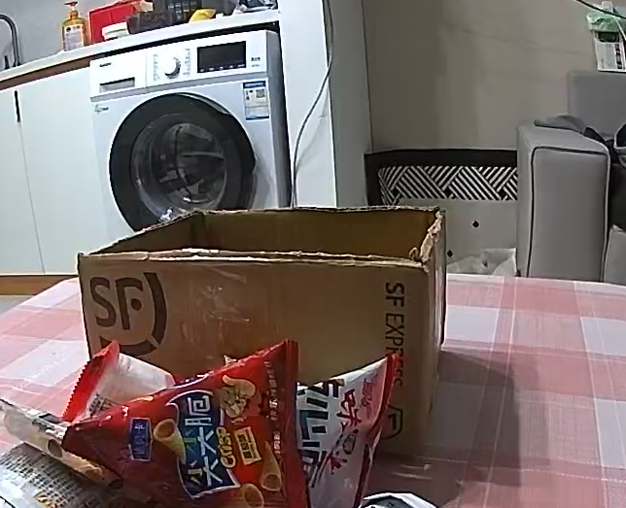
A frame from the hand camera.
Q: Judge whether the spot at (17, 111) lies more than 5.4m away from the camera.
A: No
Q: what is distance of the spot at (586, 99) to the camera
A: Roughly 2.64m
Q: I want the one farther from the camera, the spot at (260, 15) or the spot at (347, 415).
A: The spot at (260, 15)
